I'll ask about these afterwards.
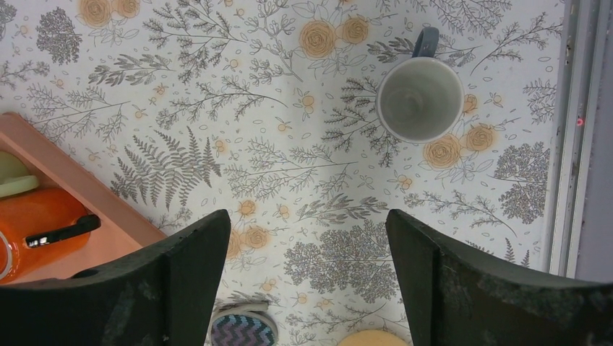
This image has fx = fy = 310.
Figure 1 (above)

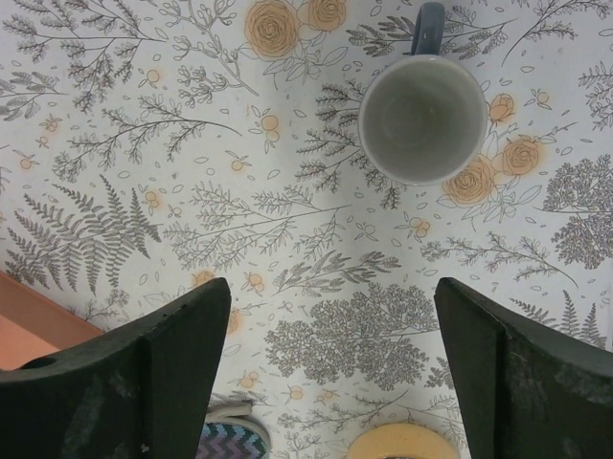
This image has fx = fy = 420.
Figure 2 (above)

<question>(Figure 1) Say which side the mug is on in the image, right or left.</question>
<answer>right</answer>
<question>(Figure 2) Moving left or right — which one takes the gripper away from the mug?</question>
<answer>left</answer>
